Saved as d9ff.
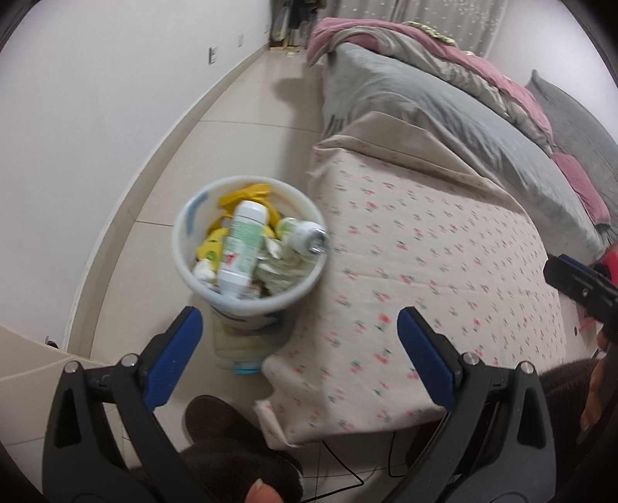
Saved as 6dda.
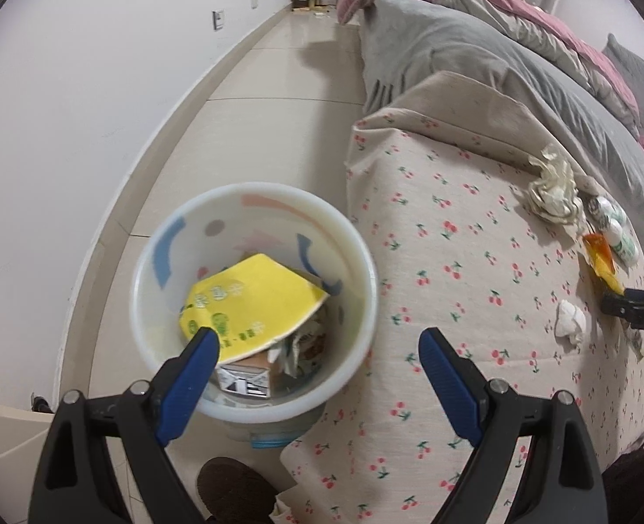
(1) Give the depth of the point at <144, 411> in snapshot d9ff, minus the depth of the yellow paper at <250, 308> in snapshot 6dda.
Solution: -167mm
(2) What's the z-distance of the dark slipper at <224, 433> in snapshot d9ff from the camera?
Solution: 300mm
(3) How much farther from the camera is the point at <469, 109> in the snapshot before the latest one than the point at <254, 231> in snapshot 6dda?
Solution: 226mm
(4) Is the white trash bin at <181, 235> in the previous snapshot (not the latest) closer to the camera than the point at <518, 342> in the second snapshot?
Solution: No
